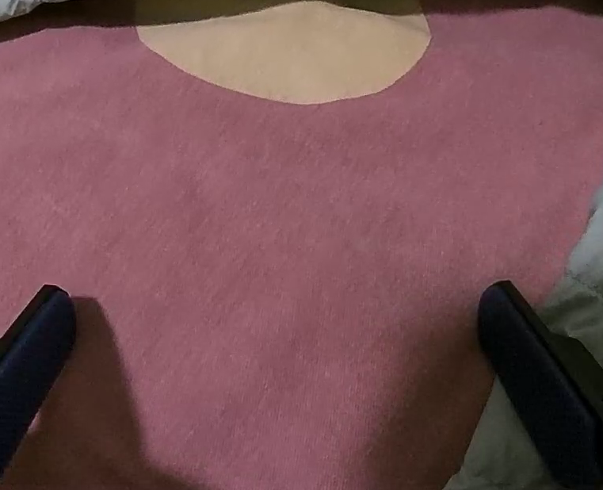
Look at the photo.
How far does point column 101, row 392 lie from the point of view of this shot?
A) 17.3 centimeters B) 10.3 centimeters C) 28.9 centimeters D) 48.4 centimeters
B
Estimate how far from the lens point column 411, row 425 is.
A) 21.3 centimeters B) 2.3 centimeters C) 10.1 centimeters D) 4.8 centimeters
C
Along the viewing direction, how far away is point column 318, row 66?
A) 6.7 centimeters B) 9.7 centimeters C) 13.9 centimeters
C
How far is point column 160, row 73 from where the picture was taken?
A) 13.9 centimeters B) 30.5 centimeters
A
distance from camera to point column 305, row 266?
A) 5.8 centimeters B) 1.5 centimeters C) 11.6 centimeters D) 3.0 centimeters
C
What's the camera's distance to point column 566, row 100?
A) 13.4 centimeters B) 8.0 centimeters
A
